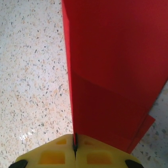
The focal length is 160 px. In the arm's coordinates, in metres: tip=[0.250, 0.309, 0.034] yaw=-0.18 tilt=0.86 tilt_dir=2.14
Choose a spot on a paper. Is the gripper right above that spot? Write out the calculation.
Paper: pixel (120, 47)
Spot straight below the gripper: (95, 136)
Gap right in the image ≈ 0.022 m
Gap up in the image ≈ 0.061 m
Image right, in the arm's axes = (cos(yaw), sin(yaw)) = (cos(-0.18), sin(-0.18)) = (0.984, -0.179)
Image up, in the arm's axes = (-sin(yaw), cos(yaw)) = (0.179, 0.984)
Move = gap right · image right + gap up · image up = 0.022 · (0.984, -0.179) + 0.061 · (0.179, 0.984) = (0.033, 0.056) m
Goal = tip + move = (0.250, 0.309) + (0.033, 0.056) = (0.283, 0.365) m
Distance to move = √(0.033² + 0.056²) = 0.065 m
Lined up (within 0.02 m)? 0.065 ≥ 0.02, so no
